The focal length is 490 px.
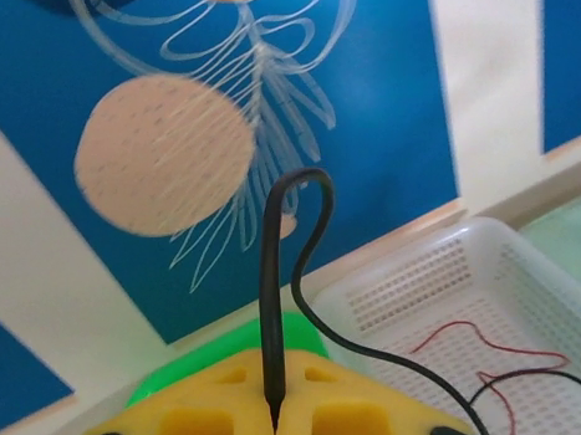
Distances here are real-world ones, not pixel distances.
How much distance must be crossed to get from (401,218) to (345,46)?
0.24m

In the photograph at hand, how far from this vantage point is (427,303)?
0.66m

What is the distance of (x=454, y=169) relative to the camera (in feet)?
2.00

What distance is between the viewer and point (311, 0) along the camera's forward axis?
17.19 inches

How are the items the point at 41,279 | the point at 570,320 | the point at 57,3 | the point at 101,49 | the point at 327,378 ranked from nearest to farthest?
the point at 327,378, the point at 57,3, the point at 101,49, the point at 41,279, the point at 570,320

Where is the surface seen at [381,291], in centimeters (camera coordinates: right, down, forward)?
(11.3, 9.2, 62.3)

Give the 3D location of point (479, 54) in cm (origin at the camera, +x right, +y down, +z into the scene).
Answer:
(20.4, -17.7, 52.8)

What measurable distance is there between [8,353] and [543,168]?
0.70 metres

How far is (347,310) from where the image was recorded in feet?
2.04

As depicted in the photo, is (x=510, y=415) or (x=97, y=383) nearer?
(x=510, y=415)

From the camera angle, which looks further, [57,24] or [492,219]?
[492,219]

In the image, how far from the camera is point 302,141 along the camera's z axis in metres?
0.51

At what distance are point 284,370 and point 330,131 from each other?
0.46 metres

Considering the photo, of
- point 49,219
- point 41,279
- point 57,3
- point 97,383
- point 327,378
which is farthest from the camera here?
point 97,383

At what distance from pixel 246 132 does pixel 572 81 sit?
40.7 centimetres

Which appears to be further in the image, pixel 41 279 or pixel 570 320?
pixel 570 320

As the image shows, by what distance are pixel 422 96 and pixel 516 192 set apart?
0.23 meters

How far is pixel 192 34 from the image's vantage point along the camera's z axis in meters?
0.42

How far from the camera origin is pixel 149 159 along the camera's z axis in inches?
18.35

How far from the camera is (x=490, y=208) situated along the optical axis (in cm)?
66.9

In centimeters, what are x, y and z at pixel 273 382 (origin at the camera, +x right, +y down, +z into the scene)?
(-0.3, 2.6, 7.7)

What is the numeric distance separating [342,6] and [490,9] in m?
0.17

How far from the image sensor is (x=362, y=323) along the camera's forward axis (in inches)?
25.22
